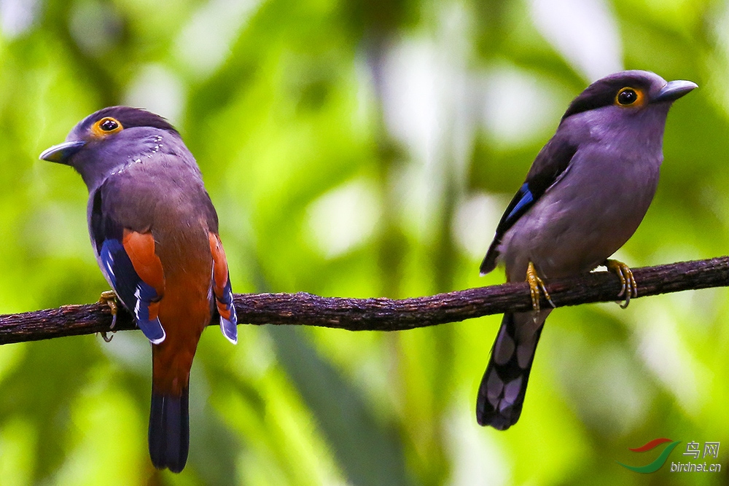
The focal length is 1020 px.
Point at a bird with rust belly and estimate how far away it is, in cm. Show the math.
Location: (154, 252)
Edge pixels: (122, 106), (183, 468)
Span in the image = √((183 − 122)² + (468 − 106)²) = 367 px
Actual span ≈ 15.3 cm
Distance from the camera = focal length × actual span / span in the image = 1020 × 15.3 / 367 = 42.5 cm
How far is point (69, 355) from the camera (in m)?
0.548
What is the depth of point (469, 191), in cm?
57.4
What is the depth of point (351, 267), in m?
0.597
